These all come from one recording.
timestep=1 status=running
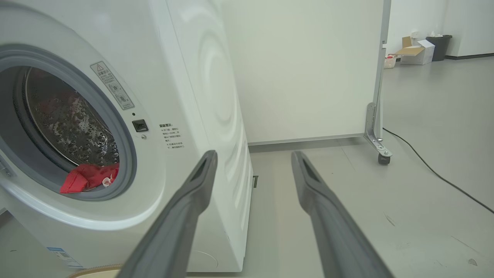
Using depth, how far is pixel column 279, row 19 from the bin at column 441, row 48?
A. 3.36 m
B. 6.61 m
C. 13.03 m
A. 3.36 m
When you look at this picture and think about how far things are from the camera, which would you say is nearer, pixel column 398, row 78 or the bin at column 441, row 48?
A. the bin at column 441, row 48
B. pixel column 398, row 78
B. pixel column 398, row 78
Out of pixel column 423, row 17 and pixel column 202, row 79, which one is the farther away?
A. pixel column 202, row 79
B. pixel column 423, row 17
B. pixel column 423, row 17
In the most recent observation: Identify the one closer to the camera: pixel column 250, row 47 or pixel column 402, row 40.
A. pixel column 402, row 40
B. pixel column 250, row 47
B. pixel column 250, row 47
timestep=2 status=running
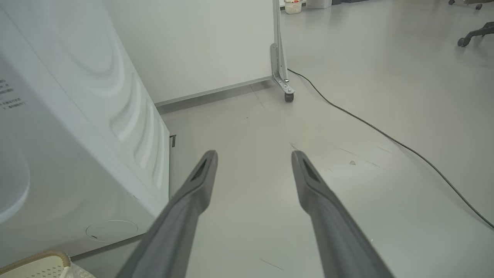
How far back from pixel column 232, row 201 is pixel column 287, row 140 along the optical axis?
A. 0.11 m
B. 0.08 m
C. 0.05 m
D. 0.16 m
D. 0.16 m
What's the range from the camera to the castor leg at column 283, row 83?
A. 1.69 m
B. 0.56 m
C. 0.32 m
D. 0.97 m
D. 0.97 m
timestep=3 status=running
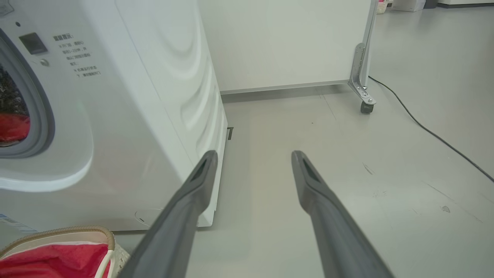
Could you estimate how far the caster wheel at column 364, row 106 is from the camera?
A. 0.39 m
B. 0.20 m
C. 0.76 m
C. 0.76 m
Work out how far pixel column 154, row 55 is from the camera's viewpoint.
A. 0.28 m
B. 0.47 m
A. 0.28 m
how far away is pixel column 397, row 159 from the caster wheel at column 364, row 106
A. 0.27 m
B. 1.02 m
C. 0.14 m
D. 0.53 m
A. 0.27 m
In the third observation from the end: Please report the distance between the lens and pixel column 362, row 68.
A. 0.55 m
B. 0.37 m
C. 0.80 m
C. 0.80 m
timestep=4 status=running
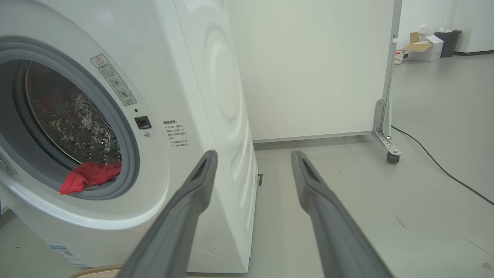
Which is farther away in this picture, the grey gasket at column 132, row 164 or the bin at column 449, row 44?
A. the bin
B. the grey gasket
A. the bin
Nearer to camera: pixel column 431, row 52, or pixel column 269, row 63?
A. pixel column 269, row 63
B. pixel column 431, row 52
A. pixel column 269, row 63
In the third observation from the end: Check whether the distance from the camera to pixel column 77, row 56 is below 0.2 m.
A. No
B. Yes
A. No
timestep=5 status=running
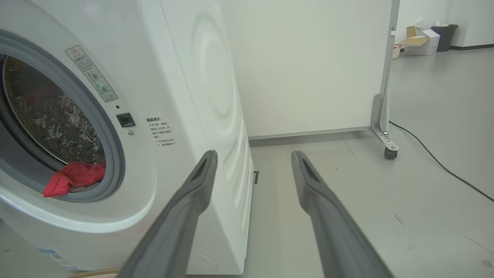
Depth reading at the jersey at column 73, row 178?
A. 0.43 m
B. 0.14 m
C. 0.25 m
A. 0.43 m
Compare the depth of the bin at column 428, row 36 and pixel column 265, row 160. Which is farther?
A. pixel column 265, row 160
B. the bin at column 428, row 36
B. the bin at column 428, row 36
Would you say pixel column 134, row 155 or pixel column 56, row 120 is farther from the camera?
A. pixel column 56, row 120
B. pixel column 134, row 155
A. pixel column 56, row 120
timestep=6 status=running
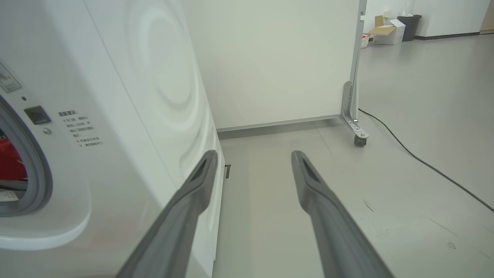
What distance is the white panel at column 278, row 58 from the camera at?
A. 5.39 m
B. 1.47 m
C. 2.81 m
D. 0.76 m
D. 0.76 m
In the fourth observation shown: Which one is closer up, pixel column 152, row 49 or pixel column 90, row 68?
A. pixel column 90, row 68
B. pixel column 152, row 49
B. pixel column 152, row 49
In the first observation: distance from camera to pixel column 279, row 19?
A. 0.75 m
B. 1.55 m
A. 0.75 m
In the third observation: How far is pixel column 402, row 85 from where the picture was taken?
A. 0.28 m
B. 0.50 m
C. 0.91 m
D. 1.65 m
C. 0.91 m
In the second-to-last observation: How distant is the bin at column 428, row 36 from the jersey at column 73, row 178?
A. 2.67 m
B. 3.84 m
B. 3.84 m
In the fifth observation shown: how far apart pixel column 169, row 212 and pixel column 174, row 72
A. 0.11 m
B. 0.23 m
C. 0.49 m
B. 0.23 m
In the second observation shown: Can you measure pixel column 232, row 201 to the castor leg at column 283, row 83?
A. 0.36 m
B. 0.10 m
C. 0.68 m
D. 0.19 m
C. 0.68 m
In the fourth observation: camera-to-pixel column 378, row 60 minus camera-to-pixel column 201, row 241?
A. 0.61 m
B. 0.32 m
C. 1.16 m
B. 0.32 m
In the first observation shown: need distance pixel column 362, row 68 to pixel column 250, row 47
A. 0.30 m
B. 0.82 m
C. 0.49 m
C. 0.49 m
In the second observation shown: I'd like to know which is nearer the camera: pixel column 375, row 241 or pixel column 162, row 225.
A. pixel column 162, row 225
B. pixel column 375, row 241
A. pixel column 162, row 225
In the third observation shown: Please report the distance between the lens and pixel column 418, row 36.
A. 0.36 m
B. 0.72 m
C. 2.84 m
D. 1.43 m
D. 1.43 m
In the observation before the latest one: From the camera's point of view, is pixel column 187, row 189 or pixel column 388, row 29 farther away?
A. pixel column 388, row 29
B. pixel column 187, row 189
A. pixel column 388, row 29
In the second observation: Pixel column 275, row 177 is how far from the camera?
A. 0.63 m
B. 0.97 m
A. 0.63 m
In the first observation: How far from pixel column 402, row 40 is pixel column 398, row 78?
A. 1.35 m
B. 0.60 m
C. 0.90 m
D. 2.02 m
A. 1.35 m
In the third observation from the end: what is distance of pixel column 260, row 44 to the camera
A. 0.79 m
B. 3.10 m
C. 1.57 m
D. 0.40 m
A. 0.79 m
